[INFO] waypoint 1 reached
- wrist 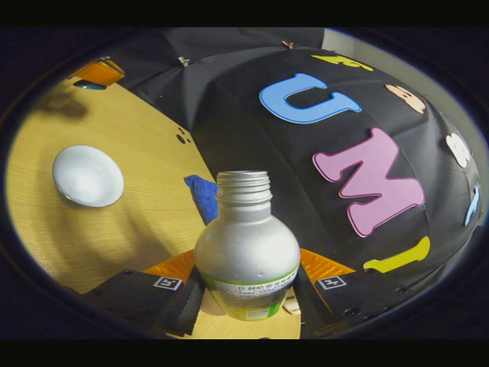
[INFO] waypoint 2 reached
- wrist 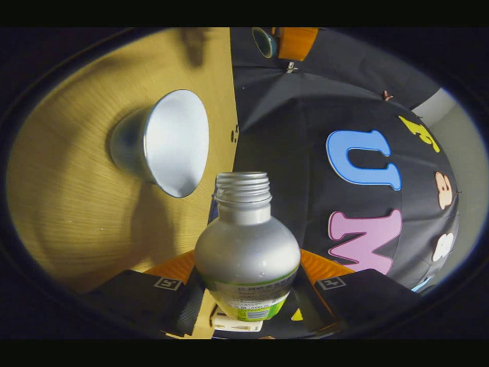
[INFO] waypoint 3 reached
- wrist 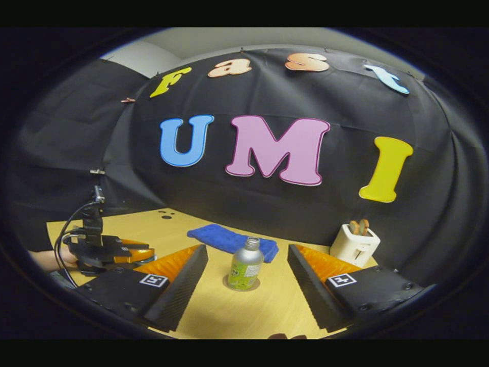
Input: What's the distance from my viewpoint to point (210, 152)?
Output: 0.716m.
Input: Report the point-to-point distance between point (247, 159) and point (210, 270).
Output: 0.473m.
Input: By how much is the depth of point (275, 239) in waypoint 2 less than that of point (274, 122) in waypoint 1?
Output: 0.508m.
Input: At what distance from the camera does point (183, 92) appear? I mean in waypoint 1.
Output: 0.641m.
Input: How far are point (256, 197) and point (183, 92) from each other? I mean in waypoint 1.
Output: 0.798m.
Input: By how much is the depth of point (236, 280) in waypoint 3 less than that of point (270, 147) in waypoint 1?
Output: 0.268m.
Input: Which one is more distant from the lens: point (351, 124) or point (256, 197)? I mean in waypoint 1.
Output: Point (351, 124).
